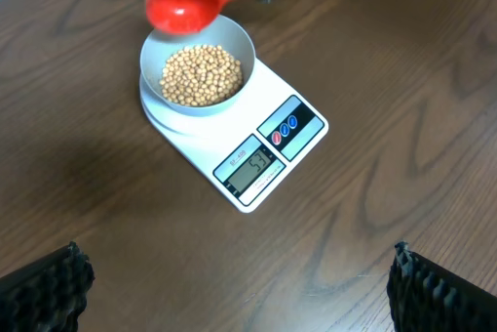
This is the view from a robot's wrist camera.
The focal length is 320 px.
Query: Are the gripper and the glossy red scoop at 186,3 aligned to within 0.04 m? (Y/N)
Result: N
Query: how far is the bowl at 225,34 in front of gripper along the direction its pointing
Result: Looks like 0.312 m.
Query: how far is the display at 257,162 in front of gripper along the direction its pointing
Result: 0.253 m forward.
Query: lateral delta fingertips to the scale at 245,145
Result: That's 0.003 m to the right.
